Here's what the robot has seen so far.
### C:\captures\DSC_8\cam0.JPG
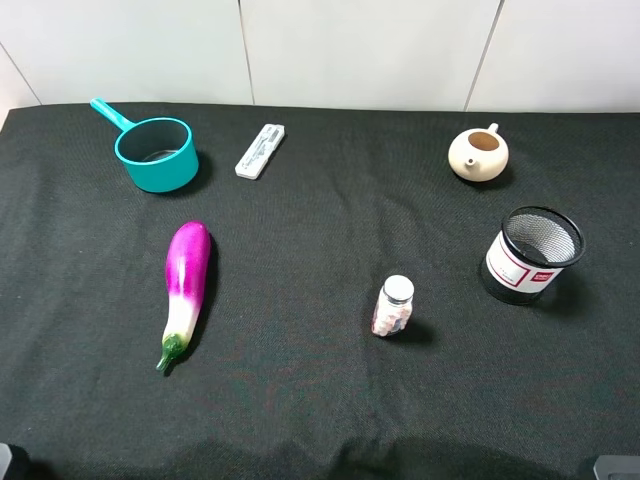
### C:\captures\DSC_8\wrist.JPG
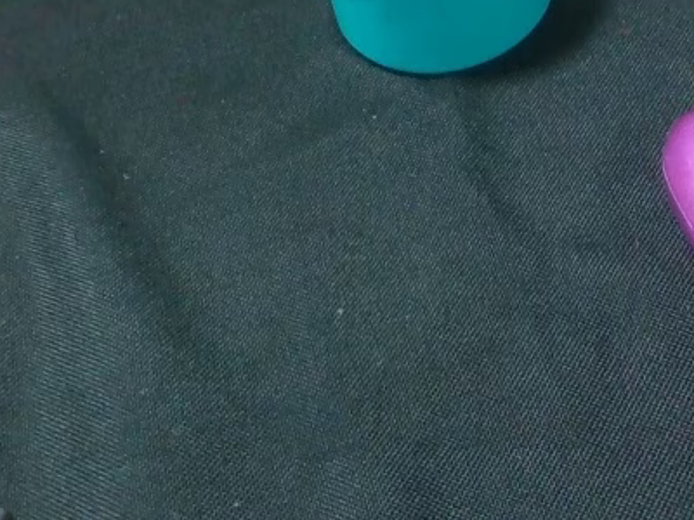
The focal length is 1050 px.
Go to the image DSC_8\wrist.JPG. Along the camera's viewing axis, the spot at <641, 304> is 40.7 cm out.
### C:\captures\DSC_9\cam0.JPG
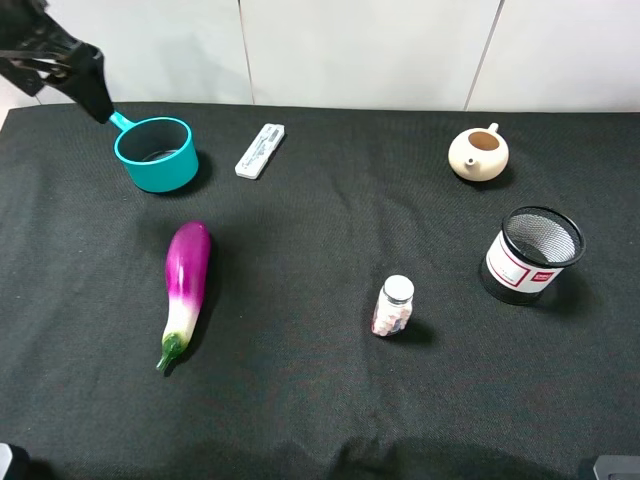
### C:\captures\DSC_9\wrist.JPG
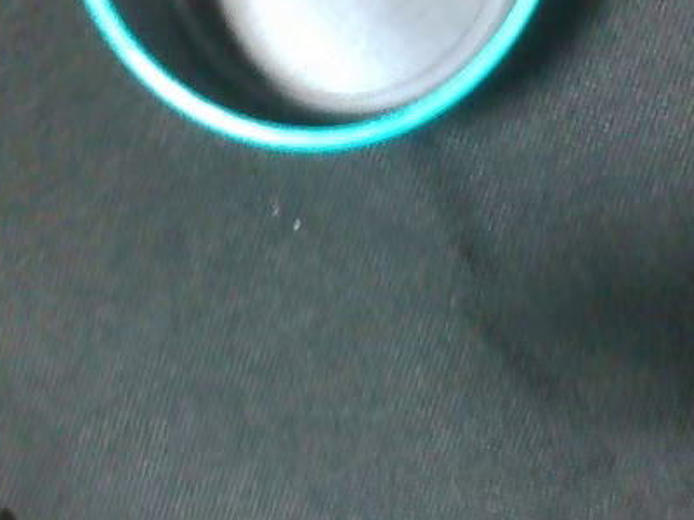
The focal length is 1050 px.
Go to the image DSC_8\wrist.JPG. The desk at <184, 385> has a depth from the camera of 41.7 cm.
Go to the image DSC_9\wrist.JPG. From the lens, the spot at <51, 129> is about 31.8 cm away.
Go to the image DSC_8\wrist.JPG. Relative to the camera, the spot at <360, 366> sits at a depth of 41.2 cm.
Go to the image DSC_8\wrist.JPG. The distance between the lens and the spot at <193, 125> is 49.9 cm.
